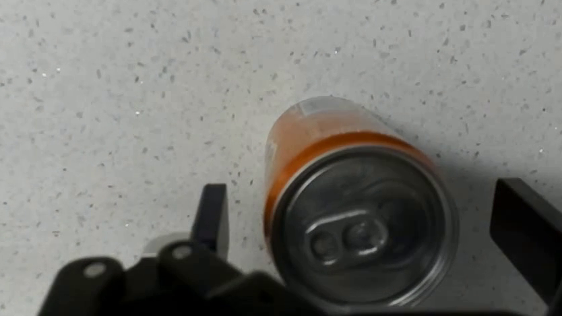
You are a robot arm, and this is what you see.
Operator: Between the spot at pixel 386,146 and the spot at pixel 220,153, which is at greater depth?
Robot: The spot at pixel 220,153.
Operator: How far away from the viewer does the spot at pixel 164,59 sit? [cm] Roughly is fine. Say it as you would aloud.
Robot: Twenty-three centimetres.
Operator: Would the spot at pixel 148,173 be more than 20 centimetres from the camera in this shot? Reply YES or NO.
Robot: YES.
Operator: Depth to the spot at pixel 173,222, please. [cm] Roughly is fine. Say it as you would aloud.
Robot: Twenty-five centimetres.
